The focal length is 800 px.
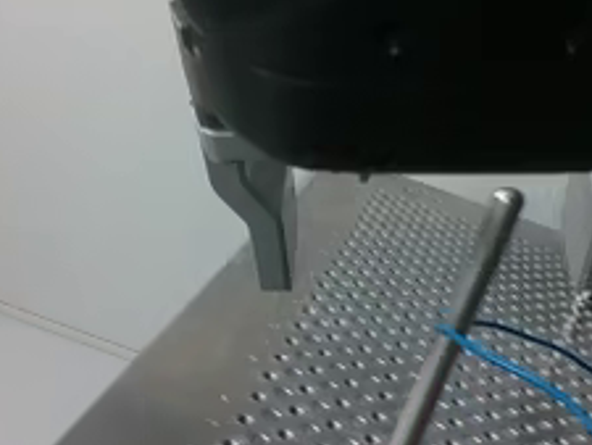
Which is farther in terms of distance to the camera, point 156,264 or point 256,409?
point 156,264

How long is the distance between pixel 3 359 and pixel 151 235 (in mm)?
334

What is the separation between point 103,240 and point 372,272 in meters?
0.97

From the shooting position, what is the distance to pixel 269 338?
1.464 ft

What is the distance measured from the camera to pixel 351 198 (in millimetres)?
684

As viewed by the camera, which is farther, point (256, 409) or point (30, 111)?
point (30, 111)

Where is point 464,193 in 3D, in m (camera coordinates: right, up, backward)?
(0.260, 0.045, -1.217)

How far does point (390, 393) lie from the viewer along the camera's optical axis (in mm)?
428

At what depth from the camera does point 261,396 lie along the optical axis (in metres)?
0.40

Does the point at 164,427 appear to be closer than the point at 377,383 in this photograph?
Yes

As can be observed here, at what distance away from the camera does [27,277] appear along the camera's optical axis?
4.994 feet

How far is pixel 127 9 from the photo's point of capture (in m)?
1.28

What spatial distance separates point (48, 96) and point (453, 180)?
2.235ft

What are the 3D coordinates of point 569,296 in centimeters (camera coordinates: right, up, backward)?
(21.7, -5.8, -61.7)

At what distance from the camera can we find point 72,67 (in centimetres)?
134.1

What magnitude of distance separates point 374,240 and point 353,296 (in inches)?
4.04

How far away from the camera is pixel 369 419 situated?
0.40 metres
